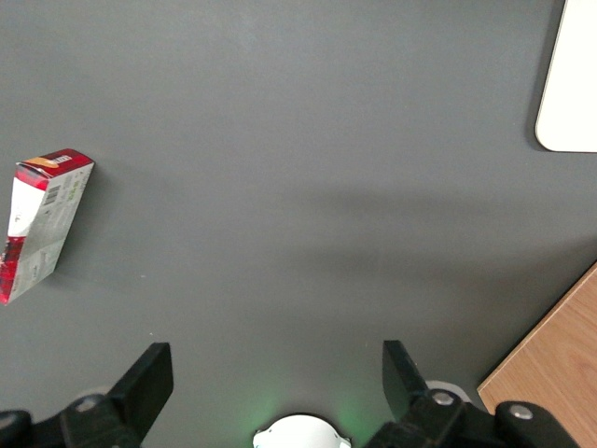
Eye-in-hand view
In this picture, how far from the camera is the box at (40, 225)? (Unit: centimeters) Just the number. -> 47.5
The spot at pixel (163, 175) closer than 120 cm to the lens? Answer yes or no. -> yes
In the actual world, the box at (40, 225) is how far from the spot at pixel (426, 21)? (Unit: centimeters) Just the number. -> 56.3
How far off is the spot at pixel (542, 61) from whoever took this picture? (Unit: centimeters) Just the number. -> 45.8
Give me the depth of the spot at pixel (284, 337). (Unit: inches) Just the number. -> 24.4
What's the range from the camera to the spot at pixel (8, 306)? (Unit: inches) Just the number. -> 24.3
